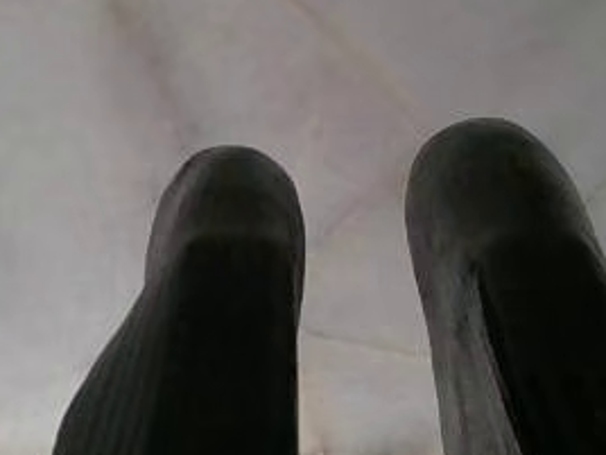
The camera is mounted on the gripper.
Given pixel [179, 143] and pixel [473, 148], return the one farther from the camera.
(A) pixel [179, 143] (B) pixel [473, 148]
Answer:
(A)
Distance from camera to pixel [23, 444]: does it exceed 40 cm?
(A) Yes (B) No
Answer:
(A)
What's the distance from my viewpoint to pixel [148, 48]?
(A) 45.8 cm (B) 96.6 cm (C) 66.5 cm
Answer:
(C)
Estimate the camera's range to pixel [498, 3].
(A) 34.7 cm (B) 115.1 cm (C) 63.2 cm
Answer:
(C)
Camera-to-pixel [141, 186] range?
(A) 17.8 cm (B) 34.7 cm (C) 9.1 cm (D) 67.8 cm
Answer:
(D)
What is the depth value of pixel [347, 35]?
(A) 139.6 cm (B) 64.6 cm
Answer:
(B)
